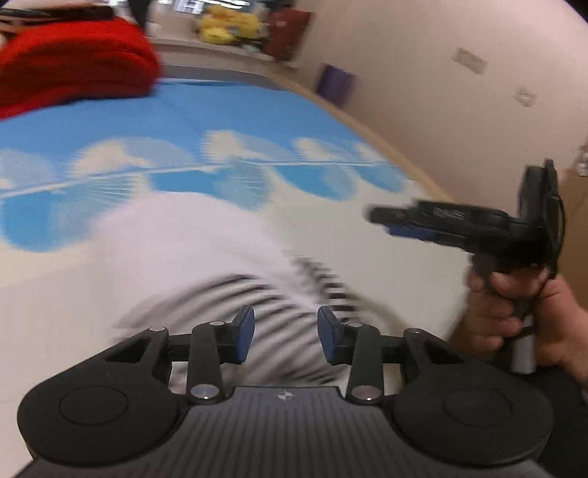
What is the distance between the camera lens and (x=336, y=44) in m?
1.368

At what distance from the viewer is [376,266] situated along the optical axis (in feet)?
1.627

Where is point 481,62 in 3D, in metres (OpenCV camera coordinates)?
(0.943, -0.893, 0.841)

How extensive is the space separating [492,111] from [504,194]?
1.323 feet

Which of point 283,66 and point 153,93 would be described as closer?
point 153,93

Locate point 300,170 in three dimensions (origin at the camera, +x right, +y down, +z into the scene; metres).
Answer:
(0.030, -0.188, 0.659)

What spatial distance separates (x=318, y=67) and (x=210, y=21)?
27.37 inches

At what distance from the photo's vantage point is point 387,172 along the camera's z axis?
91.0 centimetres

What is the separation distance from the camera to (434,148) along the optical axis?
1187mm

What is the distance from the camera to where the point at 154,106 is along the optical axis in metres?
0.656

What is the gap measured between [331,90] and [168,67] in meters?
0.902

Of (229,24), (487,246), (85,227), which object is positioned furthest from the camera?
(229,24)

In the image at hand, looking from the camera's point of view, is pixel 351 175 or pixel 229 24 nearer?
pixel 351 175

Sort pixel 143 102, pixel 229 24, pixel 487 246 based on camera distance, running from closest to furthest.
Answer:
1. pixel 487 246
2. pixel 143 102
3. pixel 229 24

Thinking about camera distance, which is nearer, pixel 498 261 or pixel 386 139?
pixel 498 261

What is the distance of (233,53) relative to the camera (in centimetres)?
116.9

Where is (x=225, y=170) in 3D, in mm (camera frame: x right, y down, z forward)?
(-129, -154, 535)

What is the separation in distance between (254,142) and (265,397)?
70.0cm

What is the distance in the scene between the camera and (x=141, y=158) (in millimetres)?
468

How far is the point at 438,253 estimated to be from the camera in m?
0.644

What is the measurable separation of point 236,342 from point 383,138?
5.029 feet

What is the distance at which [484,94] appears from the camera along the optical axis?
0.899 m

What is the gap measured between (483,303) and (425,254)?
450mm
